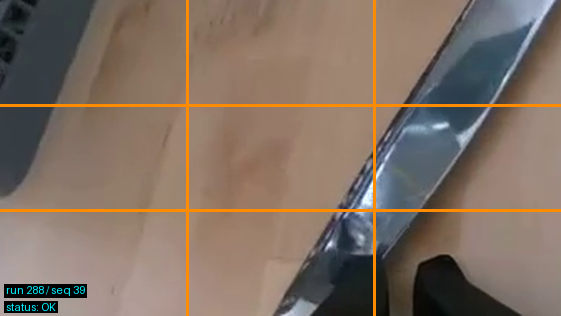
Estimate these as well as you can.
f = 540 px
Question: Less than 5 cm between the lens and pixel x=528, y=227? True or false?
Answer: false

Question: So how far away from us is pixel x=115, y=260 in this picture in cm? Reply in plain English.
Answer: Pixel x=115, y=260 sits about 14.5 cm away.

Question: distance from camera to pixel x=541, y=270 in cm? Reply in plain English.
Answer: About 8.4 cm.

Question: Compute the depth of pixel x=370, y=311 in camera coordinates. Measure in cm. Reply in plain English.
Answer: About 7.5 cm from the camera.

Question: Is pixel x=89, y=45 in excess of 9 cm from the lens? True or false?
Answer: true

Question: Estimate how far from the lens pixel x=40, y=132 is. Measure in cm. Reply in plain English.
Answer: Estimated at 18.7 cm.

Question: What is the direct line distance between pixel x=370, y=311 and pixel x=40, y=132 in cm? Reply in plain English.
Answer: Best guess: 14.6 cm.

